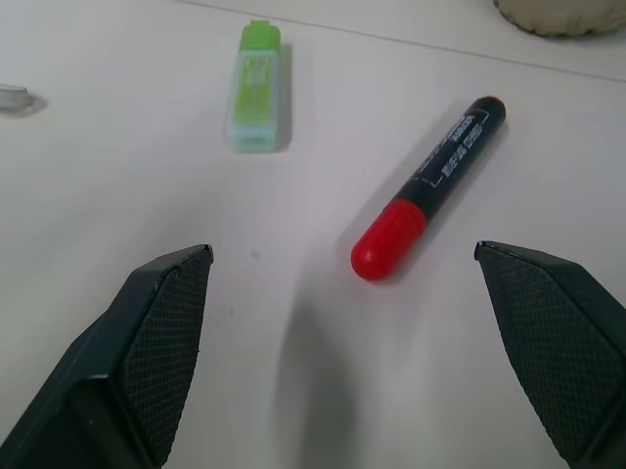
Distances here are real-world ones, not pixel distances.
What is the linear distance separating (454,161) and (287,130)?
0.08 meters

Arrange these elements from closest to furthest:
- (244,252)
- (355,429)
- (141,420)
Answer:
(141,420), (355,429), (244,252)

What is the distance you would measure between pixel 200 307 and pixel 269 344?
46 mm

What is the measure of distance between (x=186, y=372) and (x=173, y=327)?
12 mm

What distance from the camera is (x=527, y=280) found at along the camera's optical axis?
0.258 ft

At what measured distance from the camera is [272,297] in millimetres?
141

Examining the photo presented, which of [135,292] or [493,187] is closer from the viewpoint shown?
[135,292]

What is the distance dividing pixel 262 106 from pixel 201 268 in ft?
0.42

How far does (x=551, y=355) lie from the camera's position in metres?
0.07

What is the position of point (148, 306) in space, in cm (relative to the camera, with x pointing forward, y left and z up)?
(6.6, 2.7, -1.2)

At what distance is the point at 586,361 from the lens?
0.206ft

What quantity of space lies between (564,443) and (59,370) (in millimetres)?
84

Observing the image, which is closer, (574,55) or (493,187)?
(493,187)

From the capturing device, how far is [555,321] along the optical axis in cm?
7.1

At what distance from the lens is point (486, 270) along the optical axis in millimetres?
97

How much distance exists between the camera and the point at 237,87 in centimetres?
20.6

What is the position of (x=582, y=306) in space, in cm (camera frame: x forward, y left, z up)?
(6.5, -4.7, -1.2)

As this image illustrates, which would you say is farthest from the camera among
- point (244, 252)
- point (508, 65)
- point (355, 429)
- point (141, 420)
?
point (508, 65)

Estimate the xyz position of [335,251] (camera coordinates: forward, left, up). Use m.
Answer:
(0.154, -0.011, -0.007)

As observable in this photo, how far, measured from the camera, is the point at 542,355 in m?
0.07

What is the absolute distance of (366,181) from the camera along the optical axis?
177mm

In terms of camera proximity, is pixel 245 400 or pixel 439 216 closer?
pixel 245 400

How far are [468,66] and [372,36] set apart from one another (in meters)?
0.07
